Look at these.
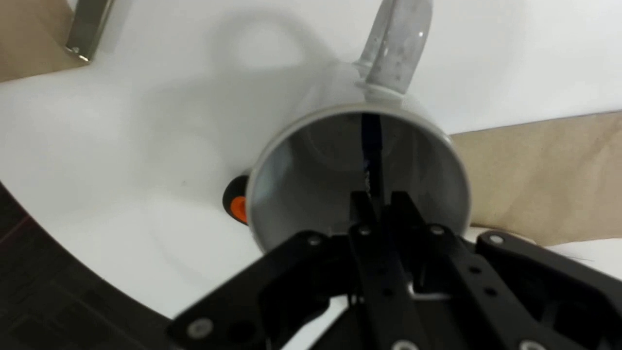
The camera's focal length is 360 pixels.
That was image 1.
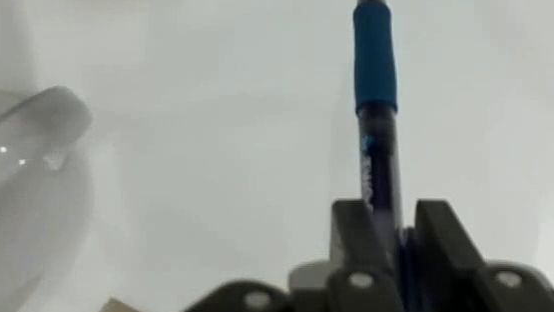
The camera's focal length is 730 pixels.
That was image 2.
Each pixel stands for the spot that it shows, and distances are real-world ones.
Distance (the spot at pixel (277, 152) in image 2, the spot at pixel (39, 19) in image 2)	11 cm
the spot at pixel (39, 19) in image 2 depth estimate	29 cm
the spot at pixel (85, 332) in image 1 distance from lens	142 cm
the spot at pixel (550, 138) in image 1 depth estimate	26 cm
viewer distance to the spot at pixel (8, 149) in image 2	19 cm
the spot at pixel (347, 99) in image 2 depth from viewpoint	29 cm
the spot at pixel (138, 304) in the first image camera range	134 cm
